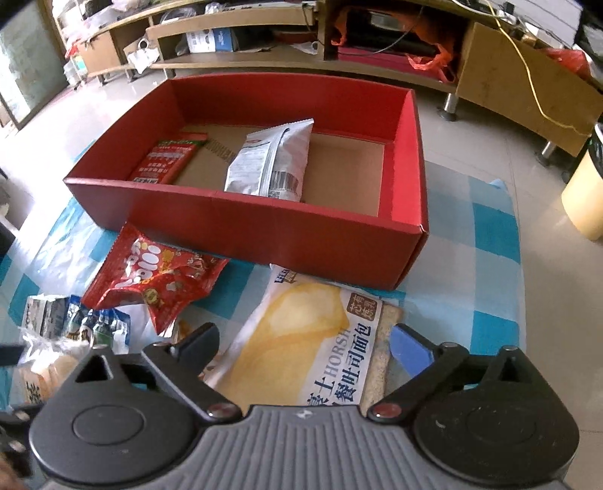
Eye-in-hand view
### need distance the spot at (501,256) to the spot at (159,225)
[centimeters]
Approximately 28.1 centimeters.

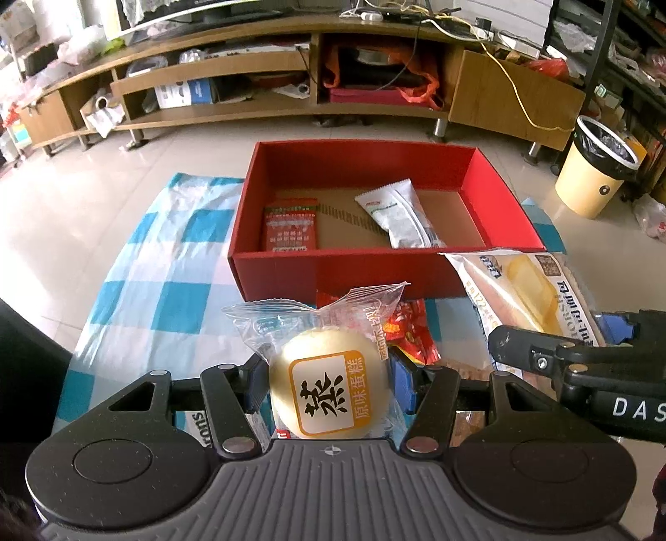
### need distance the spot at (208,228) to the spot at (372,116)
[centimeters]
Approximately 88.0 centimeters.

